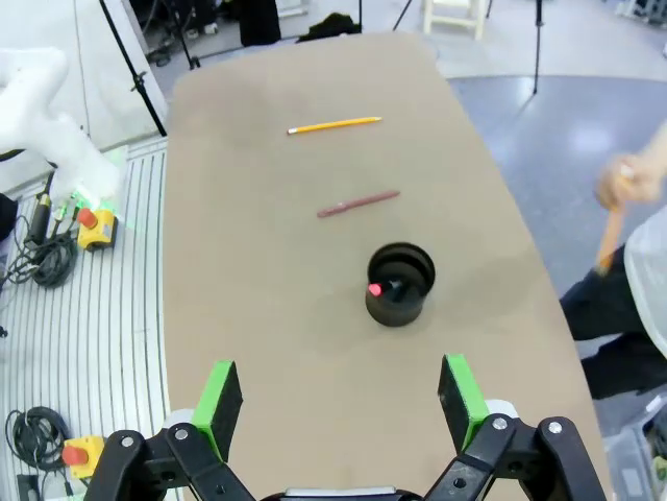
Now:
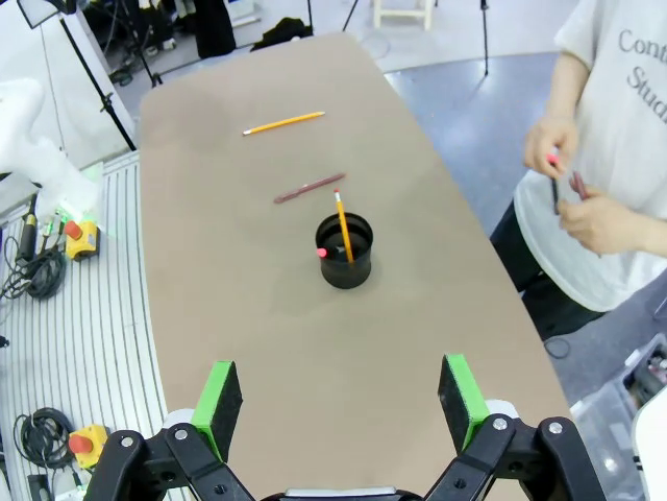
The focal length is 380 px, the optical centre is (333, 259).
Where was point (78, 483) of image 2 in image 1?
[70, 493]
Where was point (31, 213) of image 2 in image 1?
[46, 193]
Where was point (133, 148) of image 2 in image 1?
[164, 134]
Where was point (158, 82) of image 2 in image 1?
[196, 66]
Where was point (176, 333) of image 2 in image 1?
[191, 355]
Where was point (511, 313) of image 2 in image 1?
[567, 370]
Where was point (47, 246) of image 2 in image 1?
[59, 232]
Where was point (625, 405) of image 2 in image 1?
[641, 452]
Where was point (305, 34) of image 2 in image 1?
[354, 32]
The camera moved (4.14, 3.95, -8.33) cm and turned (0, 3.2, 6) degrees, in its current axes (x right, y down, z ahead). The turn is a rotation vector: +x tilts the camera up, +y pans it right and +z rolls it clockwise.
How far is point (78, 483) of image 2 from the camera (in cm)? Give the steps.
Same point in image 1: (70, 493)
Lens distortion: too large to triangulate
Estimated depth: about 55.5 cm
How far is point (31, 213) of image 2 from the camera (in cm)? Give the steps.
Same point in image 1: (46, 193)
Lens distortion: too large to triangulate
Estimated depth: about 88.1 cm
